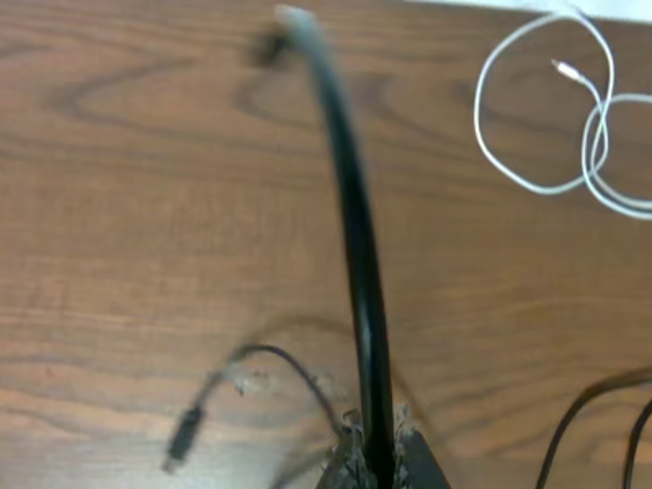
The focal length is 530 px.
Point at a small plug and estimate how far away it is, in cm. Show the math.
Location: (190, 422)
Endpoints: (168, 471), (197, 407)
Apparent size = √((197 − 168)² + (471 − 407)²) = 70 px
Actual size ≈ 4.9 cm
Distance = focal length × actual size / apparent size = 530 × 4.9 / 70 = 37.1 cm
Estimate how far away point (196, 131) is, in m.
0.400
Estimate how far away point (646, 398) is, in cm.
40.2
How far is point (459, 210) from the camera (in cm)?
40.7
